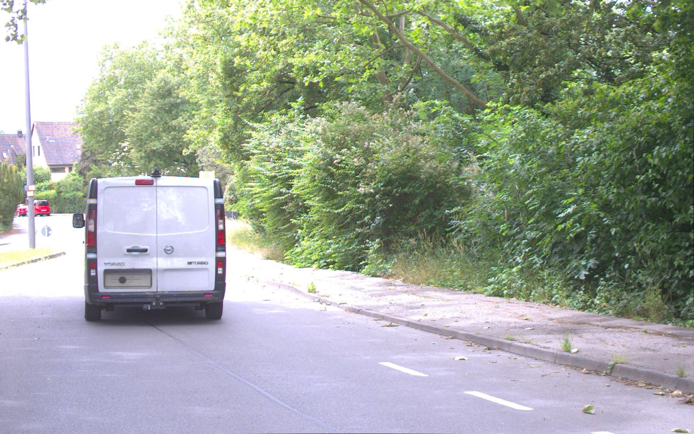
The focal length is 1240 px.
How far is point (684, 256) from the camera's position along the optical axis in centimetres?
1471

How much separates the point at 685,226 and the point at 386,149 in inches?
437

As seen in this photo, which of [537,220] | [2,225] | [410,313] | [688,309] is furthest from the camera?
[2,225]

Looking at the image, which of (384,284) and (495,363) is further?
(384,284)

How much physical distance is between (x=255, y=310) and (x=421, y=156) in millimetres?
8193

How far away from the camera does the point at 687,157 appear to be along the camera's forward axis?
14.1 metres

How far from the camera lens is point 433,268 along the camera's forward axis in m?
22.1

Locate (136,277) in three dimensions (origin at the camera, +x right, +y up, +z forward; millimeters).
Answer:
(-2601, -801, 15467)

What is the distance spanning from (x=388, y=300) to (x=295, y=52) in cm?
1796

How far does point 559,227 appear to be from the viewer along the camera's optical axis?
17247mm

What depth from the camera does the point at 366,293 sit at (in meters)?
20.1

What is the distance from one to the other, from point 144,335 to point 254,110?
2198 cm

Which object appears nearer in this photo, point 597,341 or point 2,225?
point 597,341

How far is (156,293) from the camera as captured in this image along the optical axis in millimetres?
15539

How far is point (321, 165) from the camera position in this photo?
2728 cm

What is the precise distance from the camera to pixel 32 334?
14.9 metres

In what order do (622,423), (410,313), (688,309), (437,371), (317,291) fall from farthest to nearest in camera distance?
(317,291)
(410,313)
(688,309)
(437,371)
(622,423)

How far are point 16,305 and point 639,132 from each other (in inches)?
382

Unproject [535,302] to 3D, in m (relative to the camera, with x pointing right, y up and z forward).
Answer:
(2.69, -1.26, 17.49)

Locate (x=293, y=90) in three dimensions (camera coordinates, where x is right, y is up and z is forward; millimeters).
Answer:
(-1514, 3564, 36568)

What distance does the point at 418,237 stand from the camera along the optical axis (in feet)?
80.8

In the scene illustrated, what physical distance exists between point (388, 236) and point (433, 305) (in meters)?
7.57

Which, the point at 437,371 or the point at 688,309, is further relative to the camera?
the point at 688,309
